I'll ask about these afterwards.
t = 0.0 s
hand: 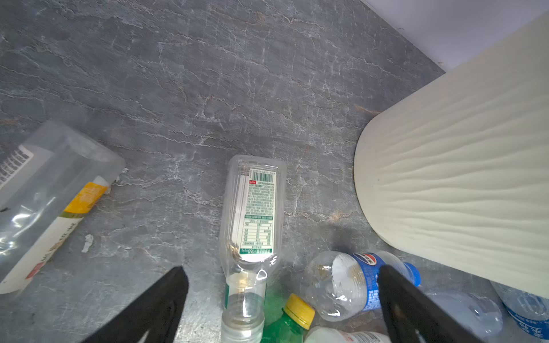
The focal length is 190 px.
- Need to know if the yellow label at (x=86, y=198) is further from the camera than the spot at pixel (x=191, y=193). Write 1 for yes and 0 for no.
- 0
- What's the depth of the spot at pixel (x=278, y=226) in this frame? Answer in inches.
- 7.3 inches
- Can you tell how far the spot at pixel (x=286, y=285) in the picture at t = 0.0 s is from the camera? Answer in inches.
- 9.3 inches
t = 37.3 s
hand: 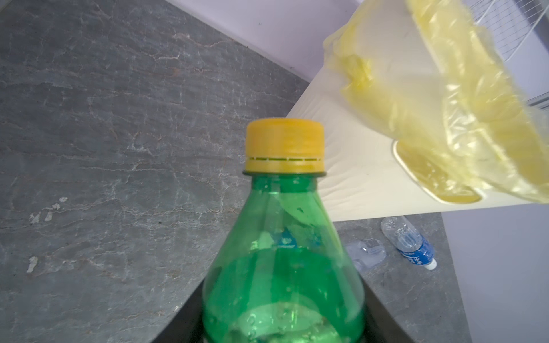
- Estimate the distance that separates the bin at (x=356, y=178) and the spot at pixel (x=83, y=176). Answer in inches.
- 13.7 inches
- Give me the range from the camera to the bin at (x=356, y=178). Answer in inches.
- 8.5 inches
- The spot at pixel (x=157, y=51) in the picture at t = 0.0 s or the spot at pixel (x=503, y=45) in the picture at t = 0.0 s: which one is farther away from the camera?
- the spot at pixel (x=157, y=51) in the picture at t = 0.0 s
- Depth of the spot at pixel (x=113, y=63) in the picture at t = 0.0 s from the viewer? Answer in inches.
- 8.1 inches
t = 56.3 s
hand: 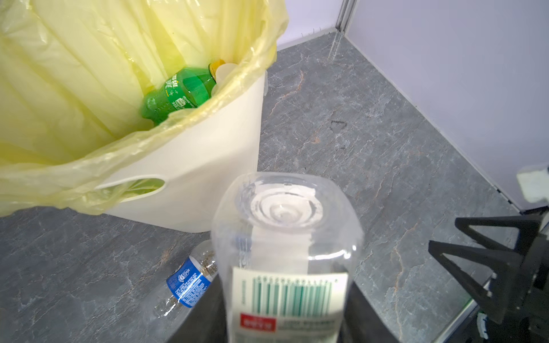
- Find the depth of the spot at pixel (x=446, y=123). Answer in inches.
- 19.7 inches
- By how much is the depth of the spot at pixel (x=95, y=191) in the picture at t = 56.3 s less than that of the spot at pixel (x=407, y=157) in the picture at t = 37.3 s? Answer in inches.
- 2.1 inches
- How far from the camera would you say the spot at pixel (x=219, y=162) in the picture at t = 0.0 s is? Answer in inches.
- 9.0 inches
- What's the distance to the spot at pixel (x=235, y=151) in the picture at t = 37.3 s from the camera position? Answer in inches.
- 14.6 inches
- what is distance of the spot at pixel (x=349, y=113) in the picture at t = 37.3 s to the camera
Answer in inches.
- 7.4 inches
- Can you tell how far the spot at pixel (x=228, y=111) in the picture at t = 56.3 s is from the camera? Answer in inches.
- 4.8 inches
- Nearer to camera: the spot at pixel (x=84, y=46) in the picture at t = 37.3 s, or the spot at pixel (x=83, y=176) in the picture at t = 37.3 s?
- the spot at pixel (x=83, y=176) in the picture at t = 37.3 s
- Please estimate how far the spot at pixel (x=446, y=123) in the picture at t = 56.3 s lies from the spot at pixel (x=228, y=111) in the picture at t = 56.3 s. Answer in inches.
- 23.8 inches
